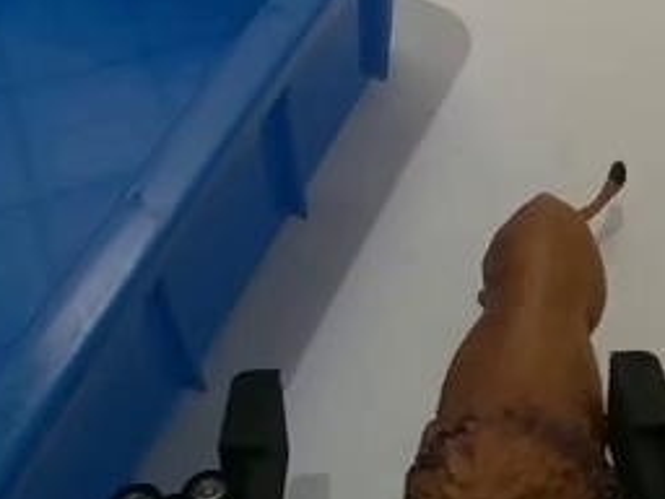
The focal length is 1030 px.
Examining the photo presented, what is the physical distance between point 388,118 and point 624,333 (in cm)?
8.1

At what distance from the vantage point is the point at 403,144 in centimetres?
25.9

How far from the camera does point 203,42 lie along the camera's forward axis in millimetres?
272

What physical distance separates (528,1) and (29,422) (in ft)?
0.636

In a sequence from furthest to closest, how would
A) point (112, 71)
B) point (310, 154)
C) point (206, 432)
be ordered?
point (112, 71)
point (310, 154)
point (206, 432)

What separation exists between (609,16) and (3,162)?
16.7cm

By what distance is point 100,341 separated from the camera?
0.510ft

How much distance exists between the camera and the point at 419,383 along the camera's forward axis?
225 mm

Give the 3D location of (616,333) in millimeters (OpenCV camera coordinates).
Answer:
(65, 19, 231)

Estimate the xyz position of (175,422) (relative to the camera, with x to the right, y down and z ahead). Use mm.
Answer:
(-32, 35, 220)

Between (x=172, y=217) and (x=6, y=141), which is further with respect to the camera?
(x=6, y=141)

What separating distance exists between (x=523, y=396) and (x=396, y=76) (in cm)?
12.9

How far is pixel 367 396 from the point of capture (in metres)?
0.224

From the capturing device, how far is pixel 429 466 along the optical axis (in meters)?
0.159

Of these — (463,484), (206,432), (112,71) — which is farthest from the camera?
(112,71)

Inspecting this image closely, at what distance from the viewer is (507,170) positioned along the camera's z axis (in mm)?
255

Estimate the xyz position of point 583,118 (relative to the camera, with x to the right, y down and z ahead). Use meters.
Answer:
(0.066, -0.034, 0.263)

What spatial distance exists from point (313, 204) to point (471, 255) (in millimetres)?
40

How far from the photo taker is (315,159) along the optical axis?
9.79 inches

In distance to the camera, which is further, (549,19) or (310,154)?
(549,19)

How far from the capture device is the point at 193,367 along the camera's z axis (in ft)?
0.703

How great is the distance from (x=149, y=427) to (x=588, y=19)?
163 millimetres
